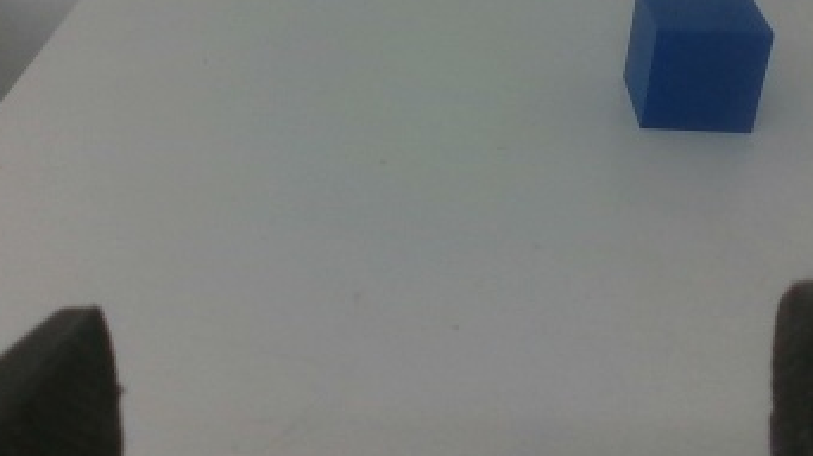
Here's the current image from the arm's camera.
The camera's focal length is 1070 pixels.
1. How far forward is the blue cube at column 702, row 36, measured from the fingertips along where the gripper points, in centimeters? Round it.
34 centimeters.
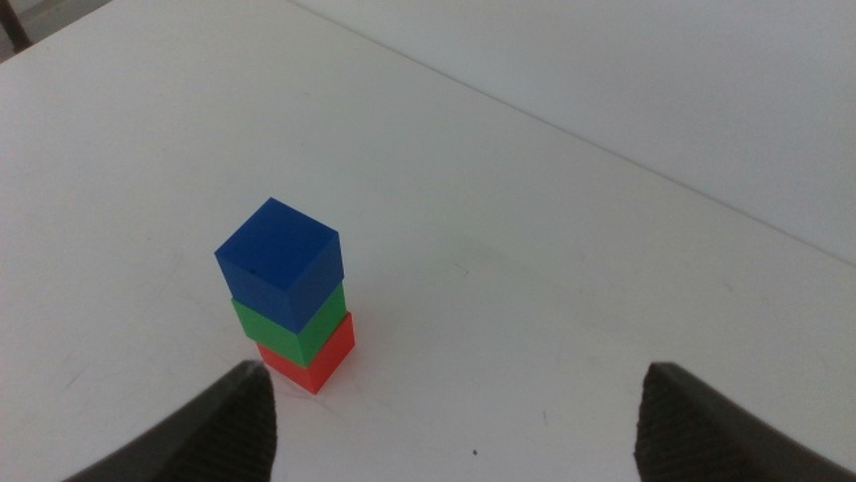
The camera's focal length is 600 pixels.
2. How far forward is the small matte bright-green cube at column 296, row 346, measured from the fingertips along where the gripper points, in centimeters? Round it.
24 centimeters.
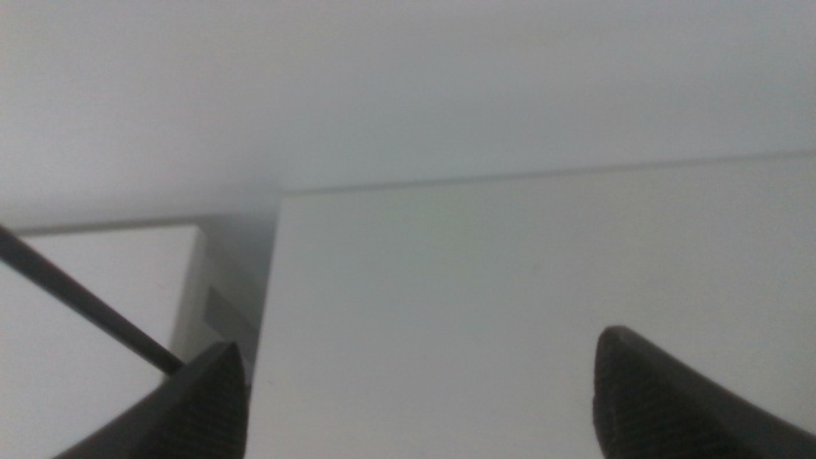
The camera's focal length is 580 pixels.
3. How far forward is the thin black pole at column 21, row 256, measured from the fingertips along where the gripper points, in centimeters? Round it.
25 centimeters.
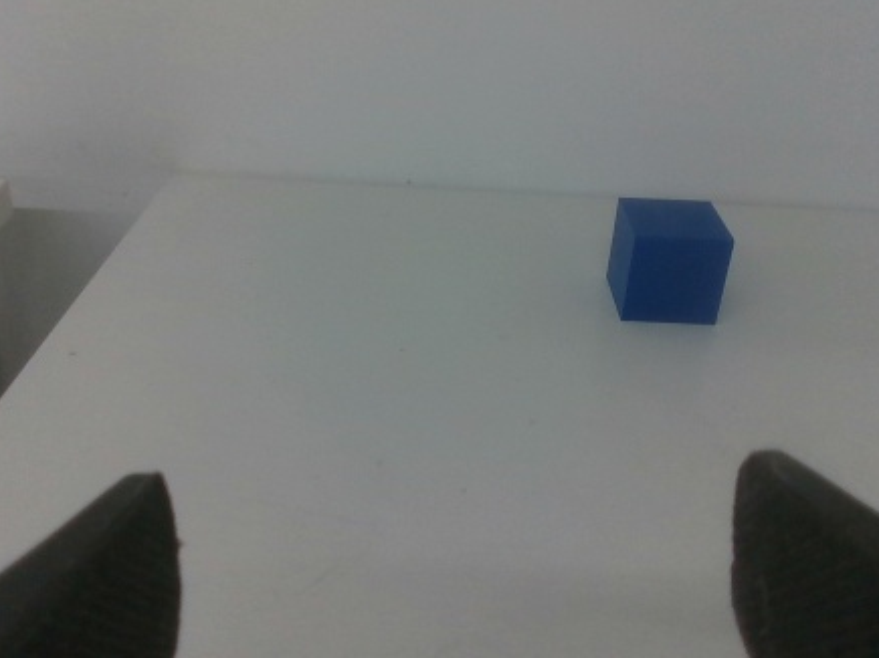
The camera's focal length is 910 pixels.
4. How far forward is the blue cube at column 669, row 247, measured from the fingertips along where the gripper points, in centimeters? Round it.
34 centimeters.
